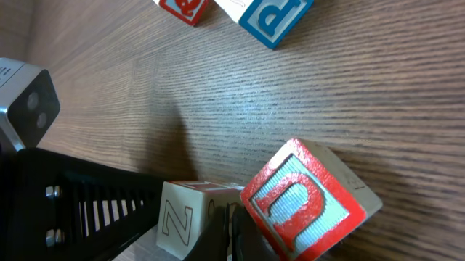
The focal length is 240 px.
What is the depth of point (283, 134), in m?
0.109
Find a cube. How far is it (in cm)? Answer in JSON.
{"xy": [309, 201], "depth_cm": 6.8}
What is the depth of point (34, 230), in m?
0.096
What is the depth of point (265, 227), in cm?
7.6
